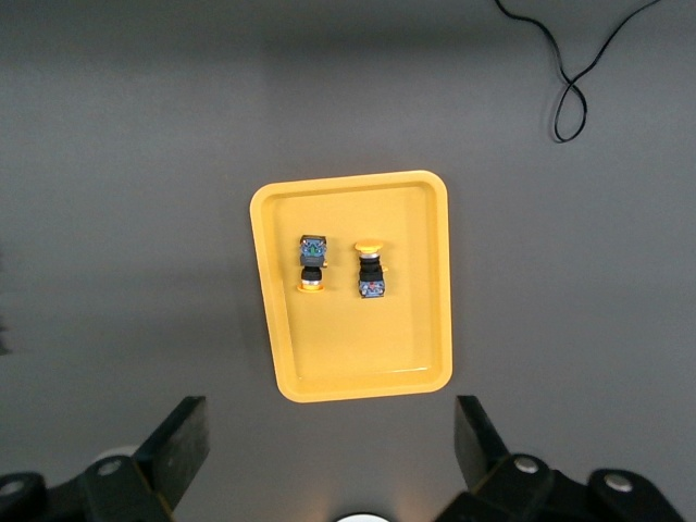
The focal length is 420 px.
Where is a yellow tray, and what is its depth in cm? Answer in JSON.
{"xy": [359, 359], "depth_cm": 66.1}
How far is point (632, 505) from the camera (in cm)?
8.8
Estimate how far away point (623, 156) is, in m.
0.579
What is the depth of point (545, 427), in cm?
69.6
